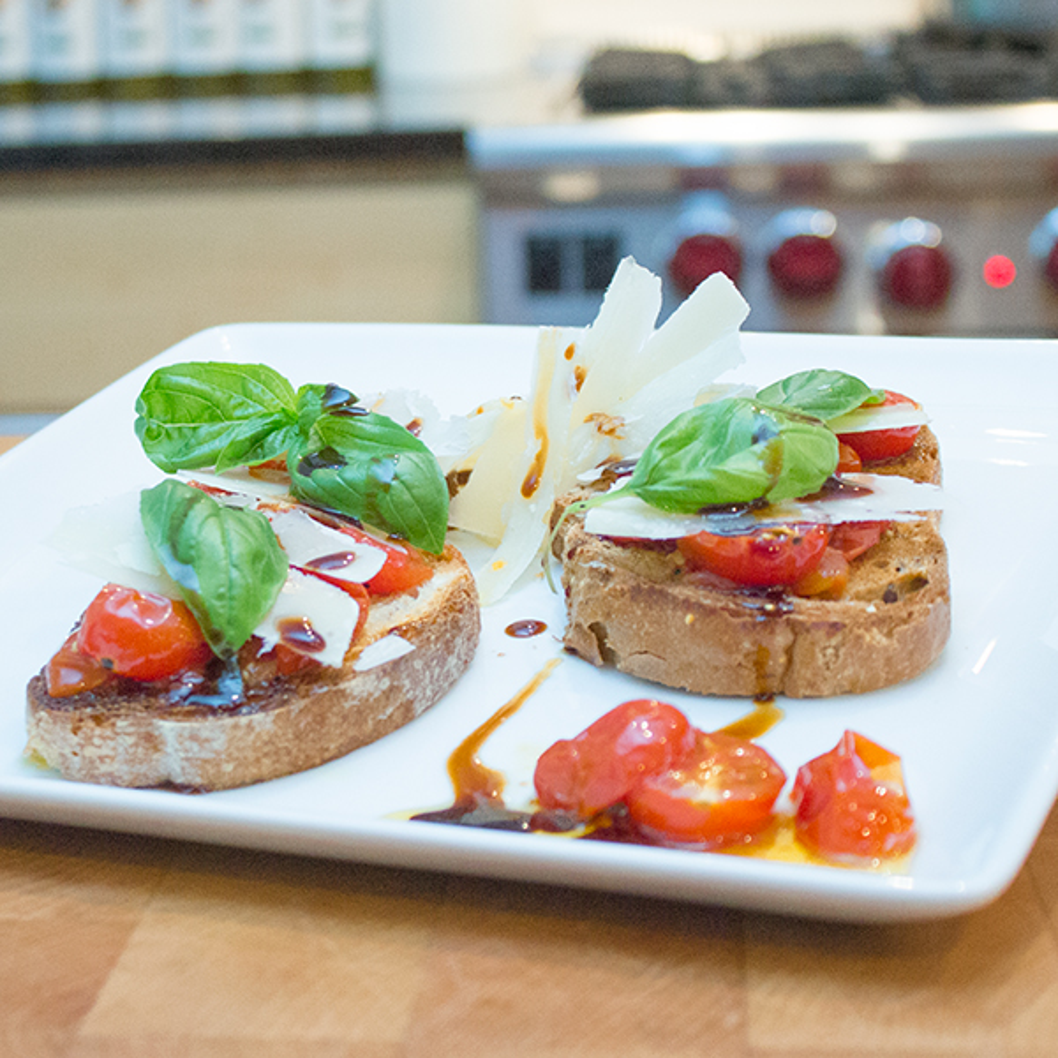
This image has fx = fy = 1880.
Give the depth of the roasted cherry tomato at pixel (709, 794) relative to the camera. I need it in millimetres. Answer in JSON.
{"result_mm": 357}
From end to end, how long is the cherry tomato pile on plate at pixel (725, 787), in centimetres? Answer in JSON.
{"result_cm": 7.3}
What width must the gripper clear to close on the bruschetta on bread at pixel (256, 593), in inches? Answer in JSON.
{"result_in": 3.3}
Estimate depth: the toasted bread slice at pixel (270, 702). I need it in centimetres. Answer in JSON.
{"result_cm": 39.2}
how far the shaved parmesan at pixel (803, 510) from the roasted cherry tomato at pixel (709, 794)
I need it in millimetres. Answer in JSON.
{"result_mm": 86}
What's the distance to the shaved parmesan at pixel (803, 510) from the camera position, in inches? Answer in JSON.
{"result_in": 16.4}
